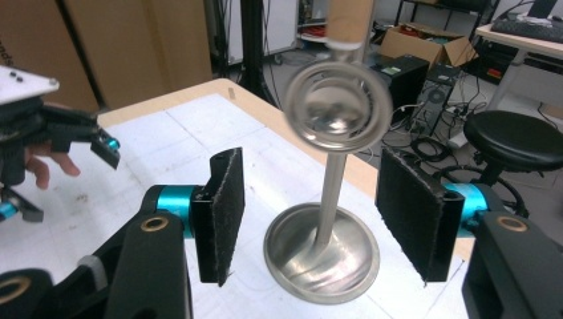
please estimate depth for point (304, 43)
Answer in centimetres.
272.6
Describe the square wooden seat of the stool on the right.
The stool's seat is actually round and black, not square and wooden.
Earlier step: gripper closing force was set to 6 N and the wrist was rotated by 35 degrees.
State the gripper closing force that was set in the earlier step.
6 N
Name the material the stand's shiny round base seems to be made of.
Metal
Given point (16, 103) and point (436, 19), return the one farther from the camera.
point (436, 19)
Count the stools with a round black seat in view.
One
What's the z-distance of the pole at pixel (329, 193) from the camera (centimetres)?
30.5
